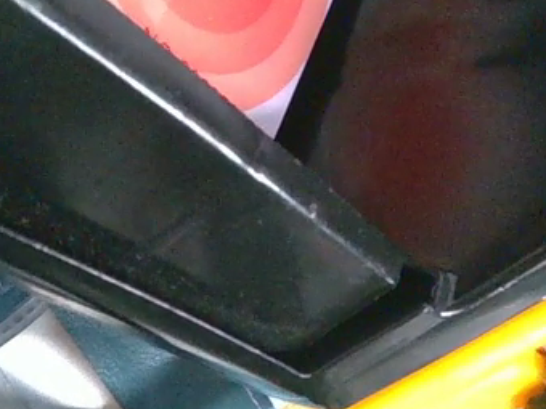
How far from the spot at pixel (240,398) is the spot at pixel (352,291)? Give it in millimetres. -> Somewhere around 36 millimetres.
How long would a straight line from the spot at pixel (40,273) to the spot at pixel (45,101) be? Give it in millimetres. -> About 18 millimetres.
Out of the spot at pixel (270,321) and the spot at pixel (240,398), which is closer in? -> The spot at pixel (270,321).
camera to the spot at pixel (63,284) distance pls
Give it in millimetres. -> Approximately 59 millimetres.
